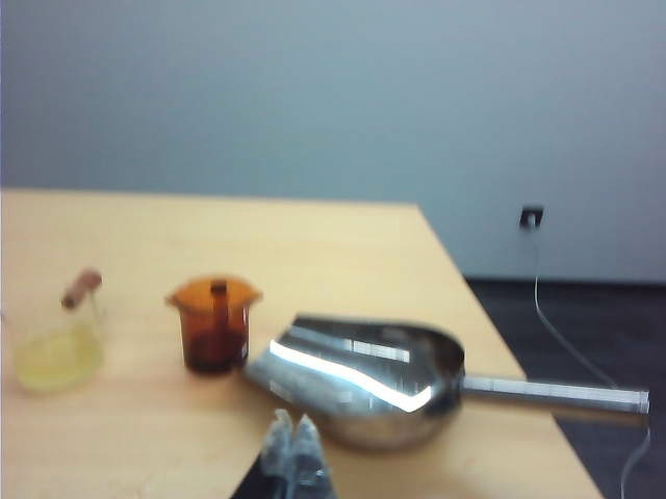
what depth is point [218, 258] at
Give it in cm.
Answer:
56.0
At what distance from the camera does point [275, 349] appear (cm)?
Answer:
37.6
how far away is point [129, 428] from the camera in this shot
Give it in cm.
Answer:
31.5
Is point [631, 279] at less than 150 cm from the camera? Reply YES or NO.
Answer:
NO
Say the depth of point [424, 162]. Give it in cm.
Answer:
187.2
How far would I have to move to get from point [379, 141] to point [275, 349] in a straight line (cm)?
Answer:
152.9
